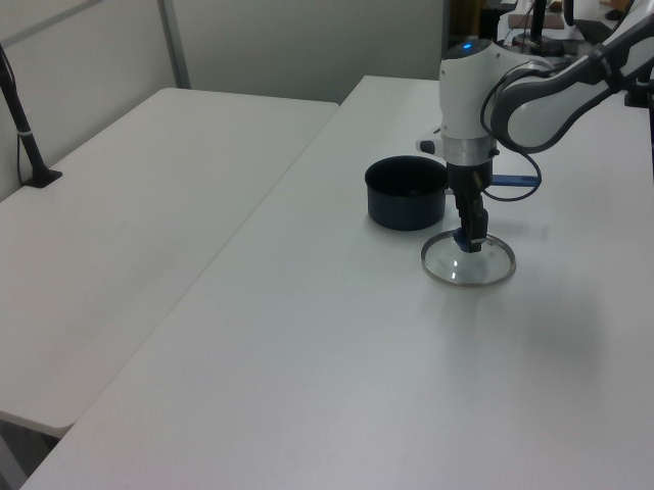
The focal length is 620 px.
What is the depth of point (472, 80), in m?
0.906
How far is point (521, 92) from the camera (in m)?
0.835
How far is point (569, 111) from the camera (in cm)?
82.9
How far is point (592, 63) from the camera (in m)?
0.799
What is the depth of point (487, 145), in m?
0.971
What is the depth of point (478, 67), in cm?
89.9
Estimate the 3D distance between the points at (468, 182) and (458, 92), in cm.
15.6
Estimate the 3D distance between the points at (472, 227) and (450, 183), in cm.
8.2
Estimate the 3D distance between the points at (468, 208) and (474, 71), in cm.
23.5
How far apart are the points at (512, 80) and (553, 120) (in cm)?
9.2
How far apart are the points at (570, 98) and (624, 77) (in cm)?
6.9
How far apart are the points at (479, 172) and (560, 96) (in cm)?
20.5
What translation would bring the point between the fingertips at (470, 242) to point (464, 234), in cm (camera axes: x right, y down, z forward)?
-0.6, -1.5, 2.1
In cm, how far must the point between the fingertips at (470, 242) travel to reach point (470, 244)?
3.9
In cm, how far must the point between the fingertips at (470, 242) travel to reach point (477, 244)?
4.6
